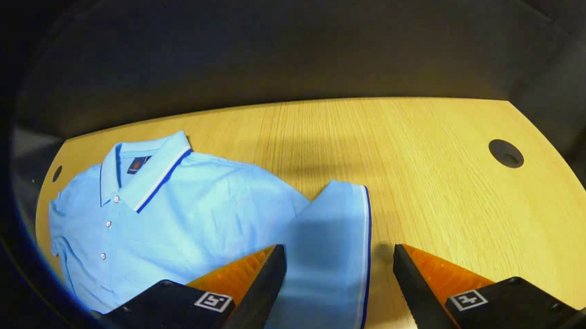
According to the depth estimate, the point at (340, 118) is 28.1 cm from the camera.
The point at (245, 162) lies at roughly 25.0 cm from the camera.
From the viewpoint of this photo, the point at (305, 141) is 26.1 cm away.
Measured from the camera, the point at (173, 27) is 18.7 cm away.
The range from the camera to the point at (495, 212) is 15.0 cm.
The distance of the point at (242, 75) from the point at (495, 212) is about 35.7 cm.
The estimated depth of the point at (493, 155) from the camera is 19.7 cm.
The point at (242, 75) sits 26.7 cm from the camera.
